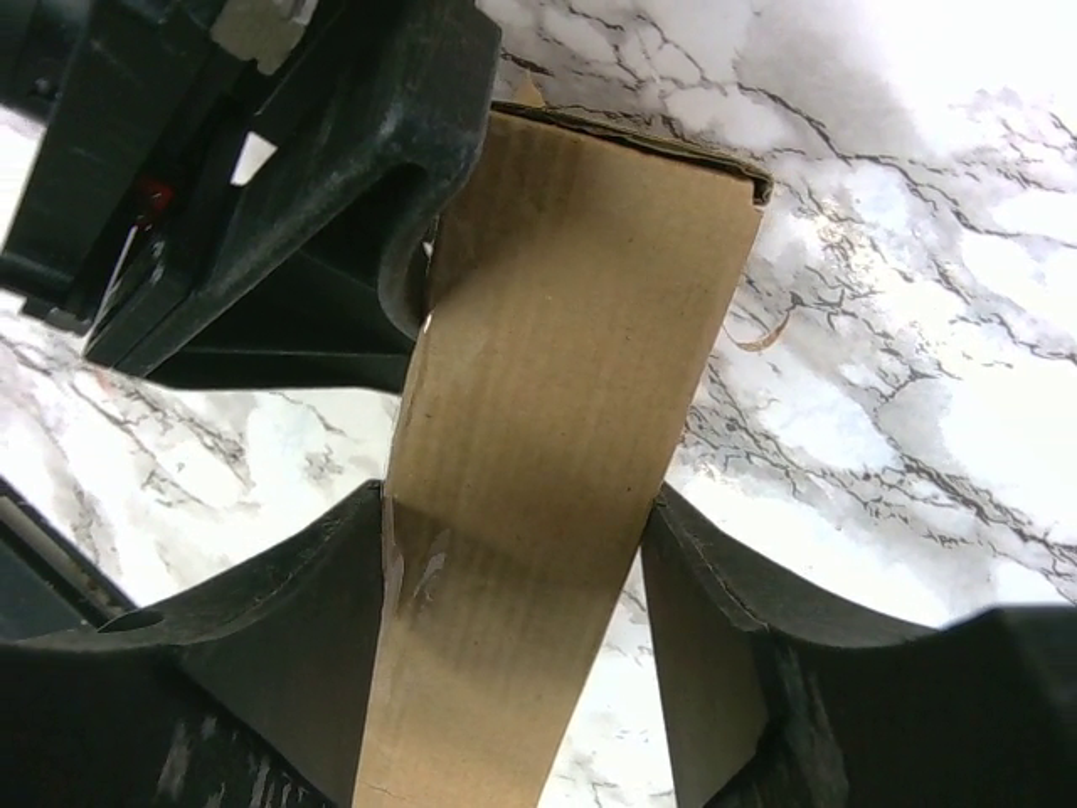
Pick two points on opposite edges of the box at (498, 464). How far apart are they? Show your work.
Real size ≈ 5.1 cm
Opposite edges: (398, 428), (644, 517)
Apparent size = sqrt((644 - 398)^2 + (517 - 428)^2) = 262 px
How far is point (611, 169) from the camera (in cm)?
10.6
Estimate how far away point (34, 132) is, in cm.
24.4
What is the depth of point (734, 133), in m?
0.187
